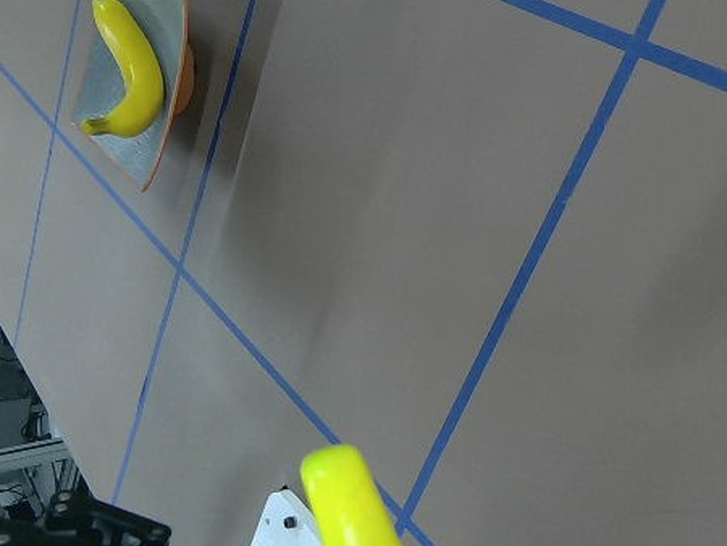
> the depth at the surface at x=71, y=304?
about 107.9 cm
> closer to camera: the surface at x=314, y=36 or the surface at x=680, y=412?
the surface at x=680, y=412
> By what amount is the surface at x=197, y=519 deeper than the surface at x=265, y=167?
about 12.7 cm
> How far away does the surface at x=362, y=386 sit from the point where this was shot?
about 64.0 cm
